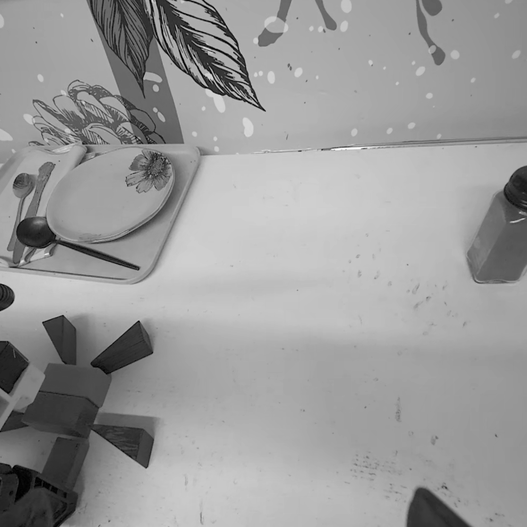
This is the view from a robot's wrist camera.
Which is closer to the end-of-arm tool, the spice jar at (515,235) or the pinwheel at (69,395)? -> pinwheel
